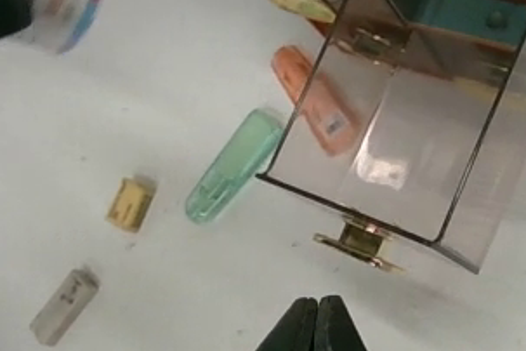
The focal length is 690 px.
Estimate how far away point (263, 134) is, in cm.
43.6
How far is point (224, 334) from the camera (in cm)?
42.8
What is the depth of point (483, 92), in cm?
36.4
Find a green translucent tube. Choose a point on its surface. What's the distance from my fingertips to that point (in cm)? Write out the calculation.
Where the fingertips would meet: pixel (319, 313), depth: about 14.9 cm
Green translucent tube: pixel (254, 141), depth: about 43.8 cm
Forward = object depth - fingertip depth = 43.8 - 14.9 = 28.9 cm
Right of the fingertips: about -5.2 cm
Down from the fingertips: about -7.2 cm
Straight-line distance = sqrt(forward^2 + right^2 + down^2) = sqrt(28.9^2 + (-5.2)^2 + (-7.2)^2) = 30.2 cm
